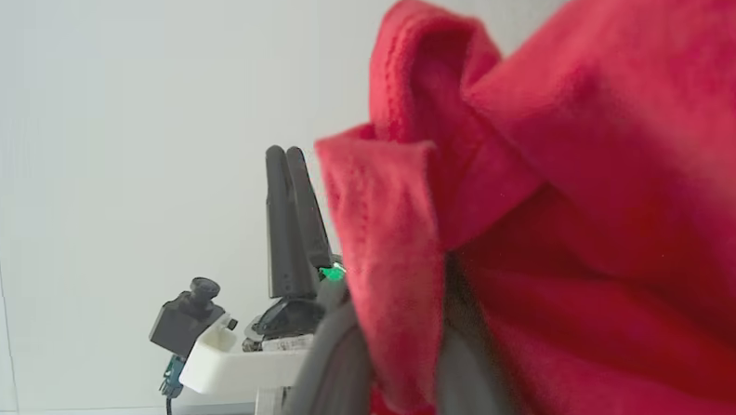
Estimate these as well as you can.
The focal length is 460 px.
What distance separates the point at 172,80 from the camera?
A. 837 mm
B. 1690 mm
A
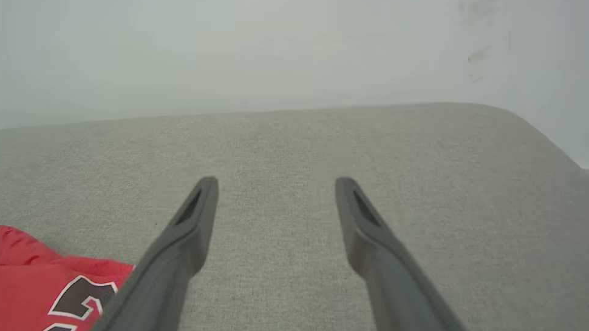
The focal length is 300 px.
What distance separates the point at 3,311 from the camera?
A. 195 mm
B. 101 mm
A
